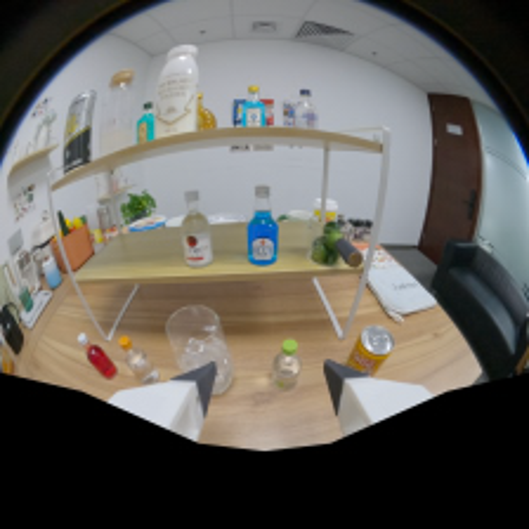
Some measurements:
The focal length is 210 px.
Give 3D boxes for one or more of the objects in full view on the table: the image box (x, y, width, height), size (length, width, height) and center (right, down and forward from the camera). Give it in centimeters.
bottle with orange cap: [118, 335, 43, 50], [3.6, 2.7, 9.7], [-18.5, 14.8, 24.0] cm
bottle with green cap: [272, 340, 30, 50], [3.8, 2.5, 9.7], [2.8, 14.3, 24.8] cm

